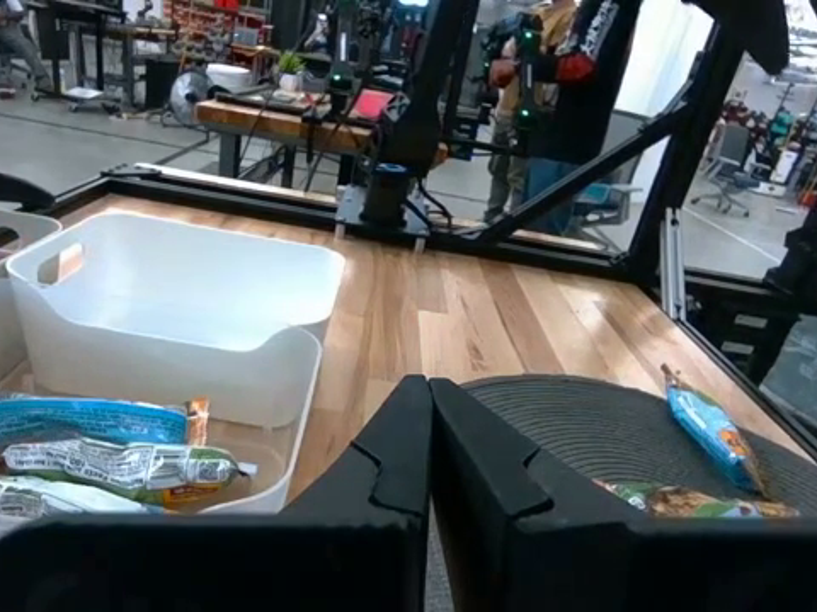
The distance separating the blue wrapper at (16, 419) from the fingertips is 27 cm.
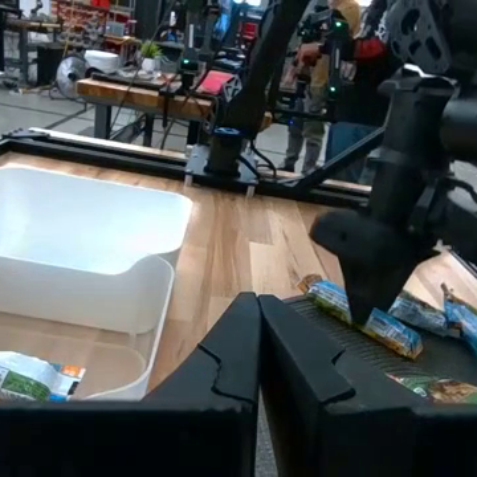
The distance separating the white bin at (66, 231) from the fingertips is 39 cm.
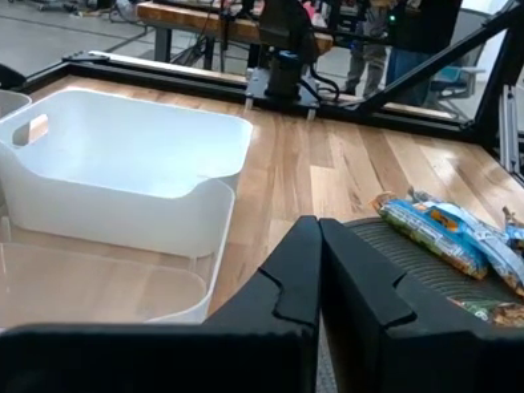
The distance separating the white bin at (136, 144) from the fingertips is 38 cm.
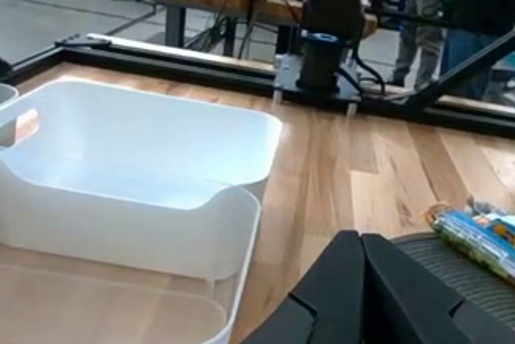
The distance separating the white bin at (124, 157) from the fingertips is 39 cm.
